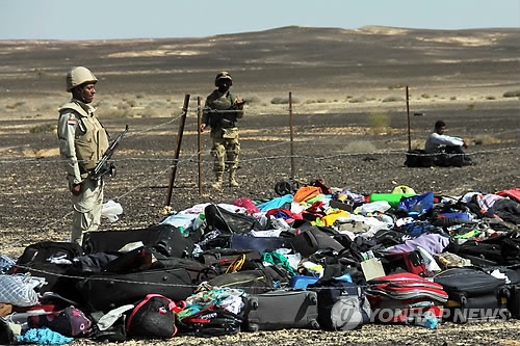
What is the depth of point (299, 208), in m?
20.484
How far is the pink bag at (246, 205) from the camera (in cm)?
2069.5
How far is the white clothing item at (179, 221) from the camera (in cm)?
1889.1
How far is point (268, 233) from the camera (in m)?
17.656
